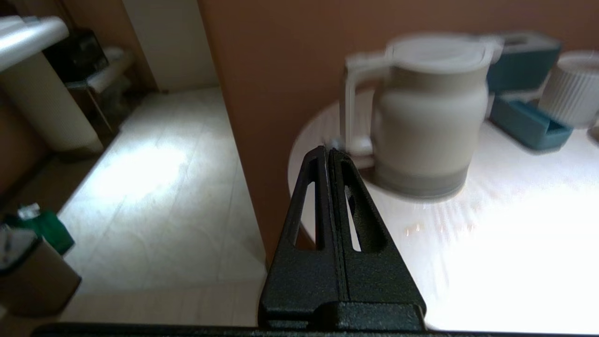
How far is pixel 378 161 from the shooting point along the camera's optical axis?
0.413m

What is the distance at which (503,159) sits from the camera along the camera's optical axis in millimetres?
448

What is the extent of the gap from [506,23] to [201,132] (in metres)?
1.365

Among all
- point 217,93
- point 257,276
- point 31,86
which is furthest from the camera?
point 217,93

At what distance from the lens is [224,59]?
2.091ft

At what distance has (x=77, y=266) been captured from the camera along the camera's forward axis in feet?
3.436

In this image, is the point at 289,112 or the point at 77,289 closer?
the point at 289,112

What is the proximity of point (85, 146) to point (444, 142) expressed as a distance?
1687 mm

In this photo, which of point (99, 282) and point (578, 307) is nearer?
point (578, 307)

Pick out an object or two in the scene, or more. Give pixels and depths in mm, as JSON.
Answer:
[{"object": "white kettle", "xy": [423, 116], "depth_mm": 344}]

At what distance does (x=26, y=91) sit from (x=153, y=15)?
2.988ft

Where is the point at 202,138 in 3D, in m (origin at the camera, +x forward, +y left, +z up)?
(1.561, 0.496, 0.176)

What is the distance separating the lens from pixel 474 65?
1.036ft

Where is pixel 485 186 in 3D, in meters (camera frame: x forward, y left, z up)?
(0.414, -0.254, -0.017)

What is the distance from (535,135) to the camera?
445 millimetres

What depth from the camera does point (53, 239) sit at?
1.062m

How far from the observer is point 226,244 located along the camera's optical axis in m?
1.061

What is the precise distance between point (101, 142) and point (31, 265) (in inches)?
37.00
